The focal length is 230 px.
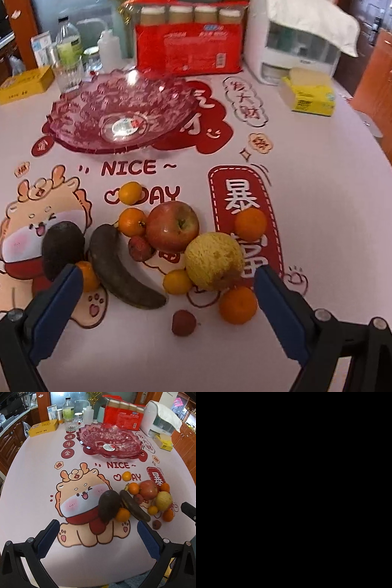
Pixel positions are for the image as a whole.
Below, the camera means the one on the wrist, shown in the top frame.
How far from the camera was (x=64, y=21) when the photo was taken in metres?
0.41

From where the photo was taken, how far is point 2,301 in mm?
218

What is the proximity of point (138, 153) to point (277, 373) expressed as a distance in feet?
1.31

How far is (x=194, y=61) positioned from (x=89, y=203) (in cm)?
43.6

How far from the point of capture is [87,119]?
40.9 centimetres

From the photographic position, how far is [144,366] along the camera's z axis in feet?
0.69

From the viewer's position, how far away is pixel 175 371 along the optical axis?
0.21 metres

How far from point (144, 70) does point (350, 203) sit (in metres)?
0.50

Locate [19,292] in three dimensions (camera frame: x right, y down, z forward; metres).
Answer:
(-0.244, 0.136, 0.232)

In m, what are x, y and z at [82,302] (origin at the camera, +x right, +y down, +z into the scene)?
(-0.140, 0.136, 0.243)

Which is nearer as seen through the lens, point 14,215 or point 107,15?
point 14,215

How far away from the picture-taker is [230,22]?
1.504 ft

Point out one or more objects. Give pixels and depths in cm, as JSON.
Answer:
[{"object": "blackened banana", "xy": [123, 272], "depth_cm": 23.6}, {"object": "yellow tissue pack", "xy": [311, 94], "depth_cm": 47.8}, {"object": "yellow pear", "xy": [215, 261], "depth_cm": 22.4}, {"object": "red apple", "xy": [172, 227], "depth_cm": 26.2}, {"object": "white appliance", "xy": [299, 34], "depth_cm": 43.5}, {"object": "dark avocado", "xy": [62, 249], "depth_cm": 23.5}]

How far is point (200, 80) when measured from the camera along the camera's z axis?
54.8 centimetres

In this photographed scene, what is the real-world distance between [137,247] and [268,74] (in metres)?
0.54

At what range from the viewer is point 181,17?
42.4 cm

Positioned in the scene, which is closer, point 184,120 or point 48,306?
point 48,306

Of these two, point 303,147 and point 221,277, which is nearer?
point 221,277
